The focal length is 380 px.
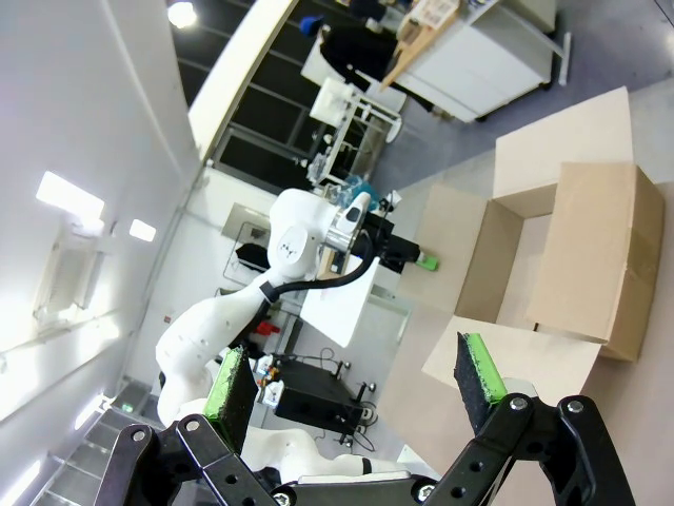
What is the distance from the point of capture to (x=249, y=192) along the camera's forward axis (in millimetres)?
5134

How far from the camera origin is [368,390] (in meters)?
2.819

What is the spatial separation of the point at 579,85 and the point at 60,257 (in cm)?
341.7

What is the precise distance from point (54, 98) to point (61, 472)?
10.725 ft

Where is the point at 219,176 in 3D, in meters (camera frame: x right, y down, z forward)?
(-1.637, -1.113, 5.034)

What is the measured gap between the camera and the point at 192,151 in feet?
14.376

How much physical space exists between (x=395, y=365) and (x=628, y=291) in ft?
2.437

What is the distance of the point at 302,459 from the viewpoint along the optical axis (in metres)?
0.772

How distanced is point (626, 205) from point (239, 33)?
5.689 meters

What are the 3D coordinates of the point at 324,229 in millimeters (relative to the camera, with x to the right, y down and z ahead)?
(-28, -56, 755)

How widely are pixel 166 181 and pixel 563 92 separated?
378.8 cm

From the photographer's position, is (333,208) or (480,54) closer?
(333,208)

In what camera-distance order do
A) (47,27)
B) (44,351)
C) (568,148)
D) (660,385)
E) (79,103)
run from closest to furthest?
(660,385) < (568,148) < (47,27) < (79,103) < (44,351)

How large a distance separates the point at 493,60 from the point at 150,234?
12.298 feet

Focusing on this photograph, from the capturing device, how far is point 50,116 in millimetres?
1428

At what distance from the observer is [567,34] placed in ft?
6.611

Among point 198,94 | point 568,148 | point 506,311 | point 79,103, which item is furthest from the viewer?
point 198,94

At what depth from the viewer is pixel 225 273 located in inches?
200.66

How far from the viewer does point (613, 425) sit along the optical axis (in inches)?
15.50

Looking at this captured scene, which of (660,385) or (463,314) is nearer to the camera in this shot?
(660,385)

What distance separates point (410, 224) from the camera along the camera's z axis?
10.726 feet

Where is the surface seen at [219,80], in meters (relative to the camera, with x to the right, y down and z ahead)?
(-1.662, -2.461, 4.800)

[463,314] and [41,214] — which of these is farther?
[41,214]
